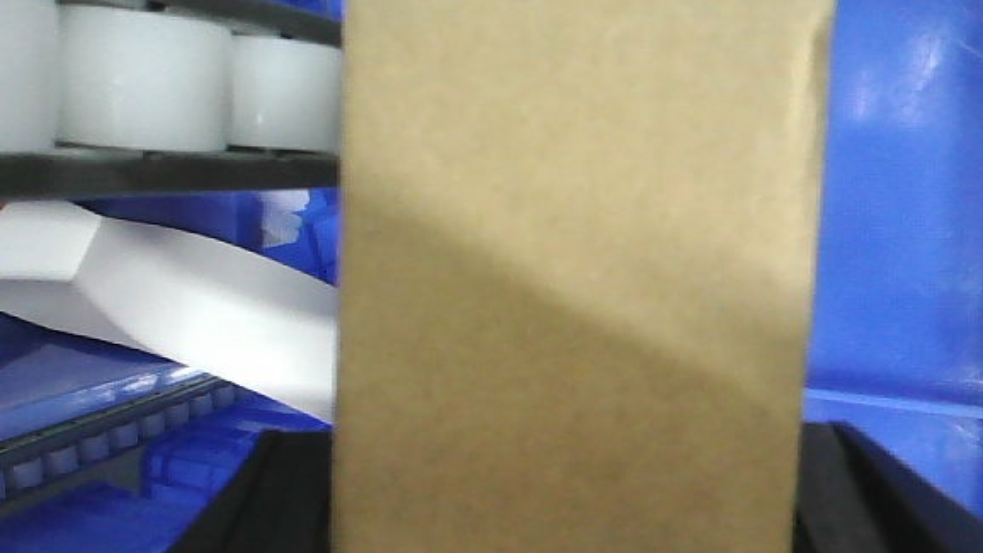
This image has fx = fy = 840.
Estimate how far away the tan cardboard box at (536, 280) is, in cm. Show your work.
True size ≈ 4.6 cm
Edge pixels: (344, 276), (812, 288)
Apparent size = √((812 − 344)² + (288 − 276)²) = 468 px
Depth = focal length × true size ÷ apparent size = 840 × 4.6 ÷ 468 = 8.3 cm
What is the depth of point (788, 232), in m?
0.081
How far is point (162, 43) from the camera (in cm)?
10.7
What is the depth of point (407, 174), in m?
0.084
